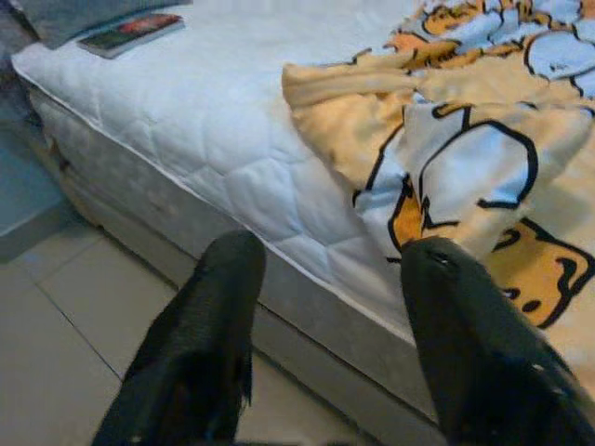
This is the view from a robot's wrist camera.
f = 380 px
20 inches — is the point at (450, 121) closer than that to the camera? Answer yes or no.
Yes.
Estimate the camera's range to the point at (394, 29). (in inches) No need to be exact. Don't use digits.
Twenty-seven inches.
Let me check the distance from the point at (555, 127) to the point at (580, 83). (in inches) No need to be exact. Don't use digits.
Eleven inches.
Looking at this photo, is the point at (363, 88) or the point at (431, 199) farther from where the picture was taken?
The point at (363, 88).
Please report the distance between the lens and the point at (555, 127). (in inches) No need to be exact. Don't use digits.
Ten inches.
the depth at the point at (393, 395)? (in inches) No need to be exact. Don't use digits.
Twenty-one inches.
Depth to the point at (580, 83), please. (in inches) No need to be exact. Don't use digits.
Eighteen inches.
